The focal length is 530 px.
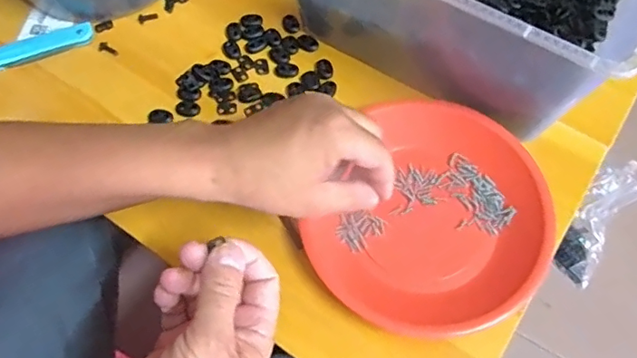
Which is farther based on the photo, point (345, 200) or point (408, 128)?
point (408, 128)

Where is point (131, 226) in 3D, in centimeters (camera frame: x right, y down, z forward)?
(-15.3, 3.8, 43.3)

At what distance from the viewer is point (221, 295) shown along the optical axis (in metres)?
0.31

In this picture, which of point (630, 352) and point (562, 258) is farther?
point (630, 352)

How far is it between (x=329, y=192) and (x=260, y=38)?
23.1 cm

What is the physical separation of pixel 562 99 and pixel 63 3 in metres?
0.47

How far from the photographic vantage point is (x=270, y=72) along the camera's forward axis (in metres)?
0.50

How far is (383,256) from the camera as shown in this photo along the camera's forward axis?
1.393 feet

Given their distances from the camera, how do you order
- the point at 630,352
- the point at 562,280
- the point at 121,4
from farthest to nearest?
the point at 562,280, the point at 630,352, the point at 121,4

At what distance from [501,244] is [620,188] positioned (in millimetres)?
572

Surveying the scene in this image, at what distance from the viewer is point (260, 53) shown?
1.672 feet

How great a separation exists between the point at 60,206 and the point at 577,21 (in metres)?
0.44

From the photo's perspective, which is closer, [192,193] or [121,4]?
[192,193]

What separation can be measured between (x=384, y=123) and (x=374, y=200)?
0.339ft

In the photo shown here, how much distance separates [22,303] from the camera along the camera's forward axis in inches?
19.94

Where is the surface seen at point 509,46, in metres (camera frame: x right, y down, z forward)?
(0.142, -0.098, 0.389)

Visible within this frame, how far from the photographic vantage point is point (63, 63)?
51.1 cm

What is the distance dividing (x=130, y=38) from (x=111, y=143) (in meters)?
0.23

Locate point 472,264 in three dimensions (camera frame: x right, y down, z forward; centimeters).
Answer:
(12.2, 6.7, 41.9)

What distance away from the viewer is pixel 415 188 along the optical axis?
444mm

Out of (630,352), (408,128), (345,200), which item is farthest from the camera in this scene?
(630,352)

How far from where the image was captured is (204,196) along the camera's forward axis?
0.33 m

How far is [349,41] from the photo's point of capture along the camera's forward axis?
524 mm
